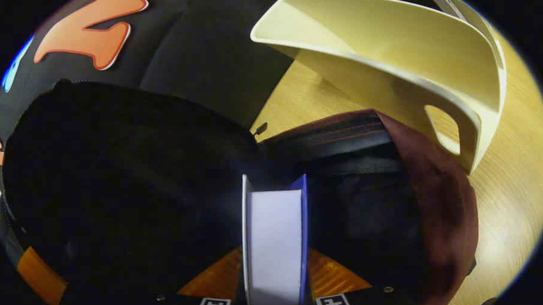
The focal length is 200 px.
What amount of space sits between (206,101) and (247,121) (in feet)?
0.431

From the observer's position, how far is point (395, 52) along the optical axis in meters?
0.206

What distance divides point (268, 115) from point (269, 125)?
0.039 metres

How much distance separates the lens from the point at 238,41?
345 millimetres

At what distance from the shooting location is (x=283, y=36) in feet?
0.636

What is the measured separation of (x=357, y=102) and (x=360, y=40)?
0.382 feet

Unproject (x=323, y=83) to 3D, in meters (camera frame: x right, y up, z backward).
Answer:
(0.102, 0.156, -0.353)

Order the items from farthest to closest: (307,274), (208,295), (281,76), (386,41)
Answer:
(281,76) > (386,41) > (307,274) > (208,295)

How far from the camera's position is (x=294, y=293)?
0.261 feet

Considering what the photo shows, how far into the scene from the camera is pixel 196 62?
1.104 feet

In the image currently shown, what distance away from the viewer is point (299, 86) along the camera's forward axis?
41.1cm

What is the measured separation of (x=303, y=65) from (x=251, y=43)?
13.7cm

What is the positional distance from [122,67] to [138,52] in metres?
0.046

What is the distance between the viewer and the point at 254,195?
0.353ft

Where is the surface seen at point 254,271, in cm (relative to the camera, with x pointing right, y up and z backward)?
(-0.9, -7.2, -8.6)

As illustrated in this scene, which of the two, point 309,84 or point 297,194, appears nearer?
point 297,194

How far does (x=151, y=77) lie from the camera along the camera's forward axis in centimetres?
31.1

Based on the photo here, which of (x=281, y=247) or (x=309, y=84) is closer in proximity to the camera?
(x=281, y=247)

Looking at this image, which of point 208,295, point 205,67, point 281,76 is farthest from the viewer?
point 281,76

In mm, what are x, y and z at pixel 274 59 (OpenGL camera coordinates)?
(8, 254, -420)

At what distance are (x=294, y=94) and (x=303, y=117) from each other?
88 millimetres

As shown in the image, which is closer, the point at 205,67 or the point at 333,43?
the point at 333,43

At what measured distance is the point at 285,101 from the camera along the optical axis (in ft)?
1.435
